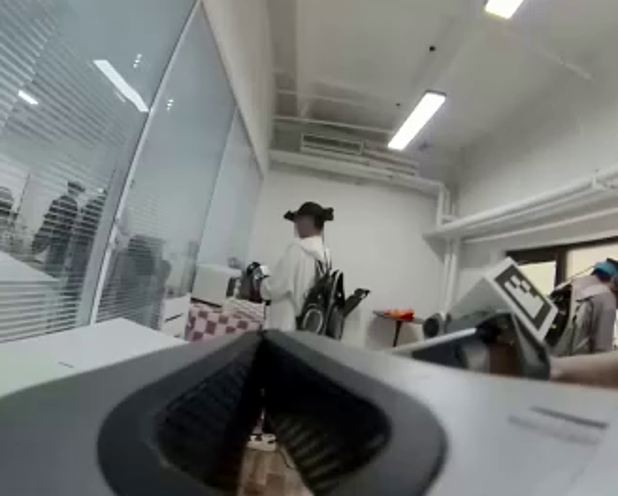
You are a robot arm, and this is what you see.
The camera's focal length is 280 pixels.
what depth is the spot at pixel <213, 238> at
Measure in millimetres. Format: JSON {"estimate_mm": 2152}
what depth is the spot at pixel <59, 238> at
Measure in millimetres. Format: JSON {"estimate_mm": 660}
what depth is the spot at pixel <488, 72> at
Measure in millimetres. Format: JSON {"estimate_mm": 2245}
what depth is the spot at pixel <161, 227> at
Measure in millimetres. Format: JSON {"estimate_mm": 1278}
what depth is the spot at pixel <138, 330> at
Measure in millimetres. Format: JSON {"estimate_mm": 1024}
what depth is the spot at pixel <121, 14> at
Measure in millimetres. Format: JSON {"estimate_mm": 590}
